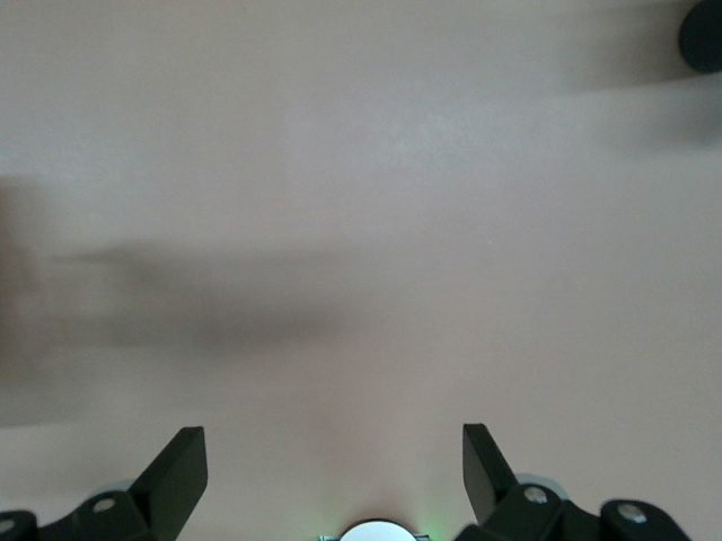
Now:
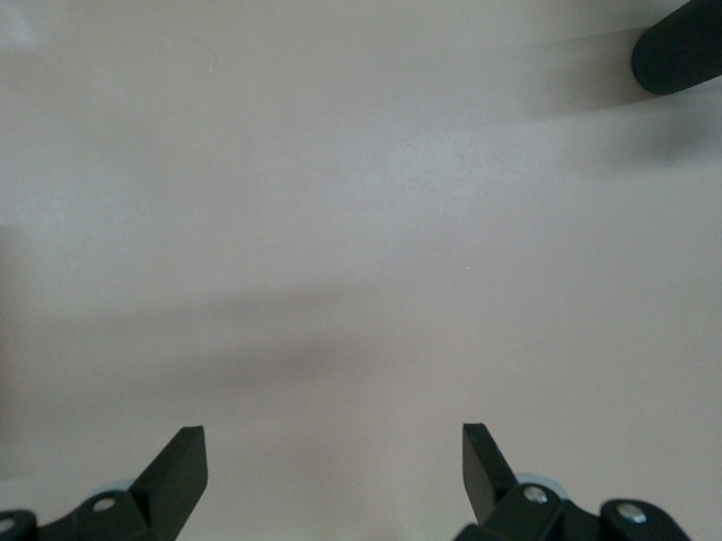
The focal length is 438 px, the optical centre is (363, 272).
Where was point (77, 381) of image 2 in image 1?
[96, 335]
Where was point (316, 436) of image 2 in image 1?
[330, 399]
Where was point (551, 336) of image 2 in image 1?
[567, 314]
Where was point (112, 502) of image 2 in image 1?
on the gripper
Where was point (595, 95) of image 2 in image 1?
[636, 70]
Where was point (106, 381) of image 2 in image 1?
[125, 336]
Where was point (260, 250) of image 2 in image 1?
[283, 214]
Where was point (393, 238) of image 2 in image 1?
[418, 208]
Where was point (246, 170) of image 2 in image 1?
[272, 131]
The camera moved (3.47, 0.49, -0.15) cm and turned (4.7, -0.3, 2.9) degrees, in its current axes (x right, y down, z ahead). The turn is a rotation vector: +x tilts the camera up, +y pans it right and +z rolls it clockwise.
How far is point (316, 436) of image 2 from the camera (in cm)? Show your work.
Same point in image 1: (330, 399)
Lens distortion: small
Without the rotation = (330, 399) rotated by (-4.7, 0.3, -2.9) degrees = (339, 440)
Disparity in x = 339 - 316 = 23 px
Pixels from centre = 339 - 363 = -24 px
Depth = (focal length * move right - pixels from centre * move ahead) / disparity = (438 * 3.47 - (-24) * (-0.15)) / 23 = (1519.86 - 3.6) / 23 = 1516.26 / 23 = 65.9 cm
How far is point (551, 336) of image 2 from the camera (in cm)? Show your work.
Same point in image 1: (567, 314)
Lens distortion: small
Without the rotation = (567, 314) rotated by (-4.7, 0.3, -2.9) degrees = (575, 340)
Disparity in x = 575 - 551 = 24 px
Pixels from centre = 575 - 363 = 212 px
Depth = (focal length * move right - pixels from centre * move ahead) / disparity = (438 * 3.47 - 212 * (-0.15)) / 24 = (1519.86 - (-31.8)) / 24 = 1551.66 / 24 = 64.7 cm
